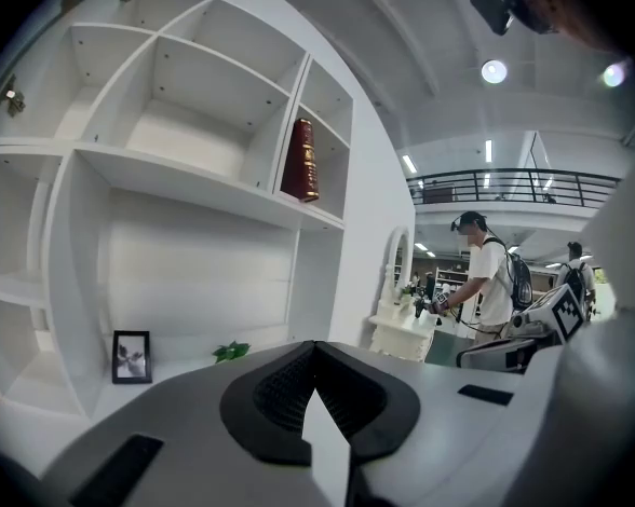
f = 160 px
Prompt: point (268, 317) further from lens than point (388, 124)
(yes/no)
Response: no

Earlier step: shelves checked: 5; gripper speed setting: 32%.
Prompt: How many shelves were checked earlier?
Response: 5 shelves were checked earlier.

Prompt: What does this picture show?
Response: A wide-angle view past a gripper shows a white shelving unit with a few items on it, and people wearing backpacks in a large indoor space with a railed upper level.

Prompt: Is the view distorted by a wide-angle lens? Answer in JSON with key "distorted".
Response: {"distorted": true}

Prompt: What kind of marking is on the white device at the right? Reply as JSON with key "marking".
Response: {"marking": "black and white square pattern"}

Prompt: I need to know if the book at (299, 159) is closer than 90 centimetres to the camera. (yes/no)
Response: yes

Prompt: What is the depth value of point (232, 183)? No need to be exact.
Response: Looks like 29 centimetres.

